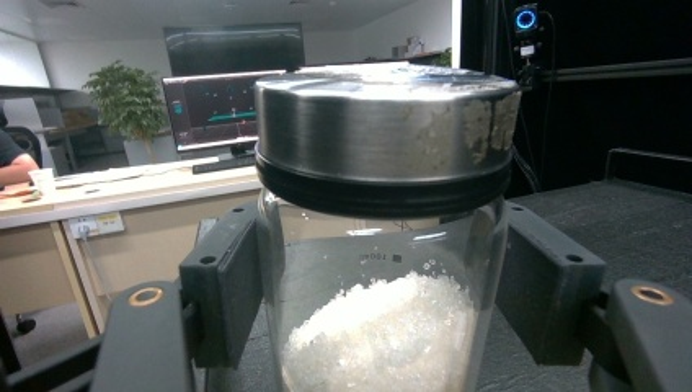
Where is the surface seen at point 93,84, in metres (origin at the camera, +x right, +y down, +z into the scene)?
(-2.295, -1.026, 3.197)

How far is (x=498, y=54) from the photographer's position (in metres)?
1.157

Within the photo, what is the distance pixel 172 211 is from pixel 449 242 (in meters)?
1.372

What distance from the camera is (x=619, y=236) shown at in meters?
0.265

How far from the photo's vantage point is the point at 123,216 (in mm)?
1245

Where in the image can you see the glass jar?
(384, 147)

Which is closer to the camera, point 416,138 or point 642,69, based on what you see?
point 416,138

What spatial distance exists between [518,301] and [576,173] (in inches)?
48.72

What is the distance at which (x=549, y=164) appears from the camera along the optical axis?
3.879 ft

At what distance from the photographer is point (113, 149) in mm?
4443

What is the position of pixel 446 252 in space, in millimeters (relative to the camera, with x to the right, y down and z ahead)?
(19, 10, 67)

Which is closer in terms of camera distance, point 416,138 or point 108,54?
point 416,138

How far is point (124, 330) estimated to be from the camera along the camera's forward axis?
2.24 inches

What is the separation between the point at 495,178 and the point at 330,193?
3.1 cm

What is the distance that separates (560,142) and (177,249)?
1.383 m

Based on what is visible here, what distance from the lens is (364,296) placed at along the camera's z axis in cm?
6.9

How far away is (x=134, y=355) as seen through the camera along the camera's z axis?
2.04 inches

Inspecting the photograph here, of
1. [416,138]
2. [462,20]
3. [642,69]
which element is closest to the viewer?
[416,138]
